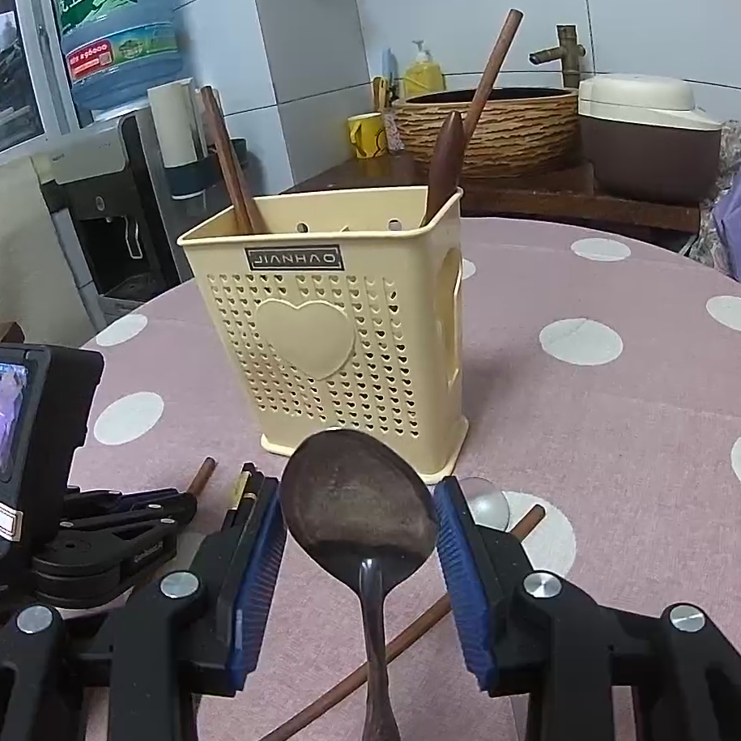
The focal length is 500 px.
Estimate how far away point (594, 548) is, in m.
0.224
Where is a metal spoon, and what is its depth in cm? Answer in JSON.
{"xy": [360, 513], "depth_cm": 10.9}
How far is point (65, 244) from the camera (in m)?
1.042
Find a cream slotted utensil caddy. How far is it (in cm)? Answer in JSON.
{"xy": [334, 312], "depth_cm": 23.5}
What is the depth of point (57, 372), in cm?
16.2
